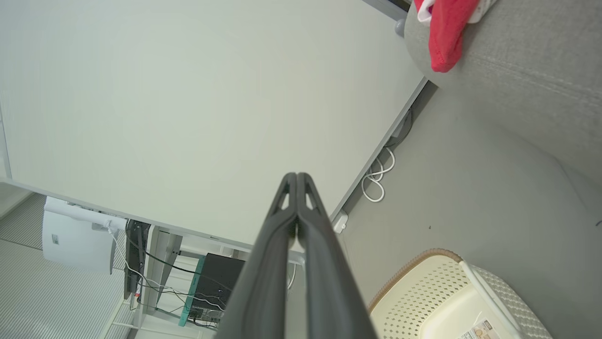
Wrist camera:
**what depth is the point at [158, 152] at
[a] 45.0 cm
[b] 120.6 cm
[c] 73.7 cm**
c

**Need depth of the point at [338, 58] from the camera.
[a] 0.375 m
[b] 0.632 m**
b

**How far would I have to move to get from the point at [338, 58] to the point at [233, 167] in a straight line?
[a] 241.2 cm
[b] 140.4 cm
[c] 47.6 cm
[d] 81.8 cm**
c

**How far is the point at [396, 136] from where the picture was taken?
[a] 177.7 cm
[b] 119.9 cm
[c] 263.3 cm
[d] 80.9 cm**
d

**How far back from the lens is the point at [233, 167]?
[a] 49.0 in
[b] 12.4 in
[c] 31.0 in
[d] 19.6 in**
c

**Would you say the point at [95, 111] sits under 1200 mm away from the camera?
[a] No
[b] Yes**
b

